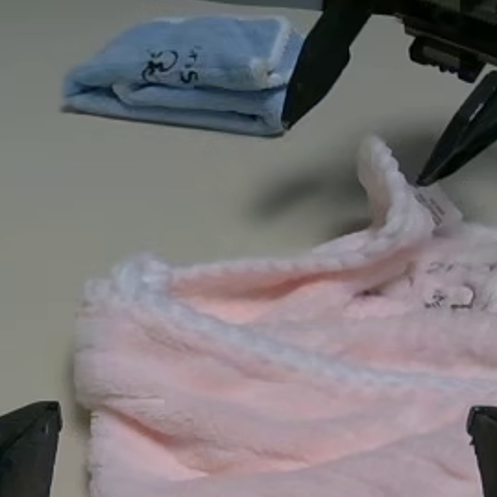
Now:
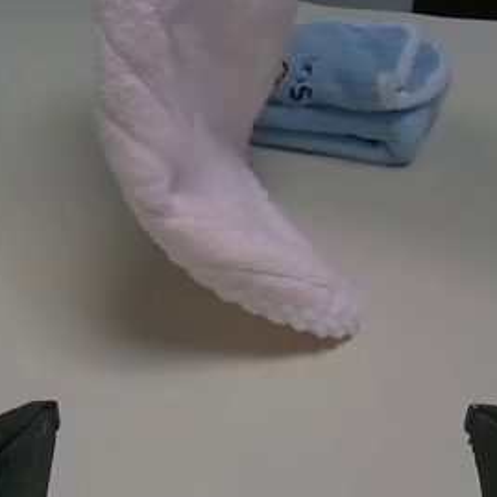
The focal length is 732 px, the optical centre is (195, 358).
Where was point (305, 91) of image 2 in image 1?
[193, 75]
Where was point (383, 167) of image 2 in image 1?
[262, 138]
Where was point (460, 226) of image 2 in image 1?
[322, 185]
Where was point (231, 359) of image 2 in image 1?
hidden
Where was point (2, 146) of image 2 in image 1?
out of view
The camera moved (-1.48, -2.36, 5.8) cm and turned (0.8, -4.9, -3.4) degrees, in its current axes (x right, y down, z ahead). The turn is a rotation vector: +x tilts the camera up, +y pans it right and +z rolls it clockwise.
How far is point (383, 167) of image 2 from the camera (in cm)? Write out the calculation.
Same point in image 1: (262, 138)
Lens distortion: small
Without the rotation = (262, 138) rotated by (-0.8, 4.9, 3.4) degrees = (338, 153)
Disparity in x = 338 - 383 = -45 px
Pixels from centre = 338 - 195 = 143 px
Depth = (focal length * move right - pixels from centre * move ahead) / disparity = (732 * (-1.48) - 143 * 5.8) / (-45) = (-1083.36 - 829.4) / (-45) = -1912.76 / (-45) = 42.5 cm
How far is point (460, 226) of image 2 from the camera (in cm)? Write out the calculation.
Same point in image 1: (322, 185)
Lens distortion: small
Without the rotation = (322, 185) rotated by (-0.8, 4.9, 3.4) degrees = (397, 202)
Disparity in x = 397 - 460 = -63 px
Pixels from centre = 397 - 195 = 202 px
Depth = (focal length * move right - pixels from centre * move ahead) / disparity = (732 * (-1.48) - 202 * 5.8) / (-63) = (-1083.36 - 1171.6) / (-63) = -2254.96 / (-63) = 35.8 cm
